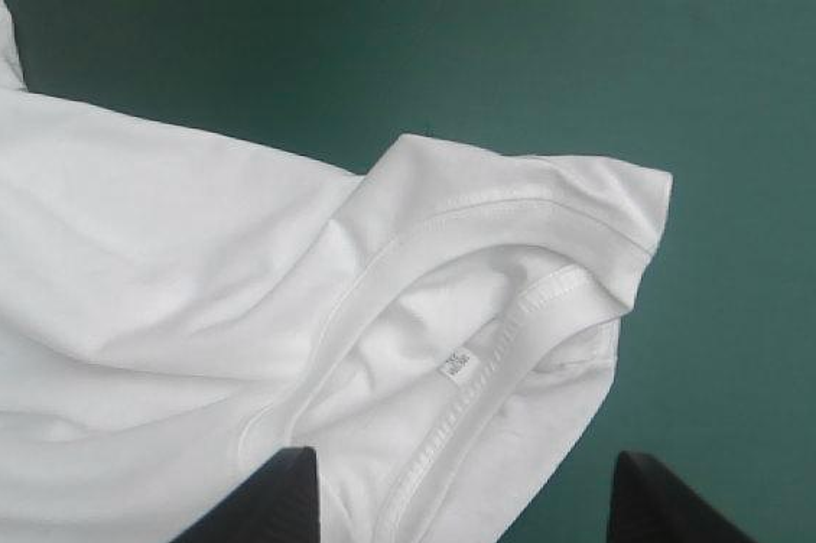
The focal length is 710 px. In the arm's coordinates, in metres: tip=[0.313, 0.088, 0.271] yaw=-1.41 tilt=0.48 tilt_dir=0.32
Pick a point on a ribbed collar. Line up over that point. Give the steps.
Ribbed collar: pixel (428, 448)
Going straight down, the gripper lands at: (491, 435)
Error right in the picture ~ -0.026 m
Error up in the picture ~ -0.006 m
Picture right, in the arm's axes = (cos(yaw), sin(yaw)) = (cos(-1.41), sin(-1.41)) = (0.160, -0.987)
Picture up, in the arm's axes = (-sin(yaw), cos(yaw)) = (0.987, 0.160)
Move = error right * picture right + error up * picture up = -0.026 * (0.160, -0.987) + (-0.006) * (0.987, 0.160) = (-0.010, 0.025) m
New position = tip + move = (0.313, 0.088) + (-0.010, 0.025) = (0.303, 0.113) m
Distance to move = sqrt((-0.010)**2 + 0.025**2) = 0.027 m
Lined up before the move (within 0.02 m)? 0.027 >= 0.02, so no
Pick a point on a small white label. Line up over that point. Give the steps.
Small white label: pixel (454, 363)
Going straight down, the gripper lands at: (491, 435)
Error right in the picture ~ -0.016 m
Error up in the picture ~ 0.031 m
Picture right, in the arm's axes = (cos(yaw), sin(yaw)) = (cos(-1.41), sin(-1.41)) = (0.160, -0.987)
Picture up, in the arm's axes = (-sin(yaw), cos(yaw)) = (0.987, 0.160)
Move = error right * picture right + error up * picture up = -0.016 * (0.160, -0.987) + 0.031 * (0.987, 0.160) = (0.028, 0.021) m
New position = tip + move = (0.313, 0.088) + (0.028, 0.021) = (0.341, 0.109) m
Distance to move = sqrt(0.028**2 + 0.021**2) = 0.035 m
Lined up before the move (within 0.02 m)? 0.035 >= 0.02, so no
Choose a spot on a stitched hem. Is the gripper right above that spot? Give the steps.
Stitched hem: pixel (568, 228)
Going straight down, the gripper lands at: (491, 435)
Error right in the picture ~ 0.030 m
Error up in the picture ~ 0.085 m
Picture right, in the arm's axes = (cos(yaw), sin(yaw)) = (cos(-1.41), sin(-1.41)) = (0.160, -0.987)
Picture up, in the arm's axes = (-sin(yaw), cos(yaw)) = (0.987, 0.160)
Move = error right * picture right + error up * picture up = 0.030 * (0.160, -0.987) + 0.085 * (0.987, 0.160) = (0.089, -0.016) m
New position = tip + move = (0.313, 0.088) + (0.089, -0.016) = (0.402, 0.072) m
Distance to move = sqrt(0.089**2 + (-0.016)**2) = 0.090 m
Lined up (within 0.02 m)? 0.090 >= 0.02, so no
